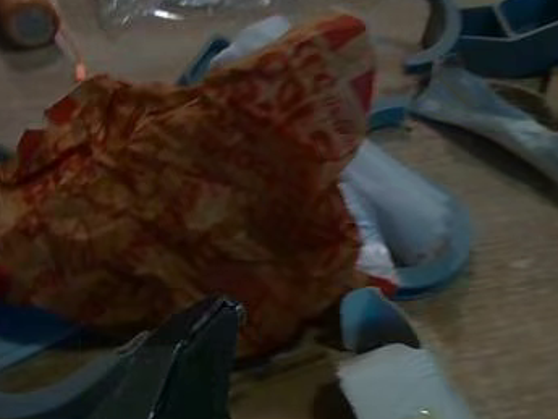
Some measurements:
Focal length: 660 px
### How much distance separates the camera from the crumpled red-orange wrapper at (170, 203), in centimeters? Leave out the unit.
22.7

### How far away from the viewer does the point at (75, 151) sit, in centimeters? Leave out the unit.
27.3

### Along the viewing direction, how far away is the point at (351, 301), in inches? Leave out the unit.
9.0

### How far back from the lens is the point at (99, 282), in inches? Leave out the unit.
9.1

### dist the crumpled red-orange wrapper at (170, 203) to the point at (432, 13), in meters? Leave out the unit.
0.227

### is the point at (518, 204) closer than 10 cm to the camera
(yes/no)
no

